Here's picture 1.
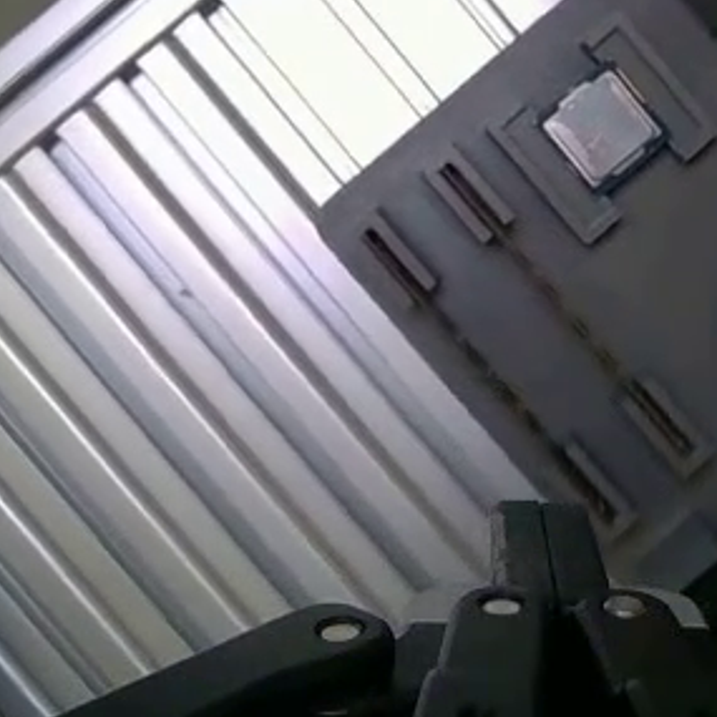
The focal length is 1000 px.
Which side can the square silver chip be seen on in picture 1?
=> Right.
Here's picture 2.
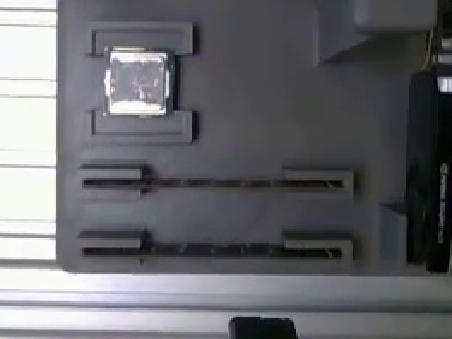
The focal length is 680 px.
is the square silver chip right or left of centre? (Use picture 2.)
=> Left.
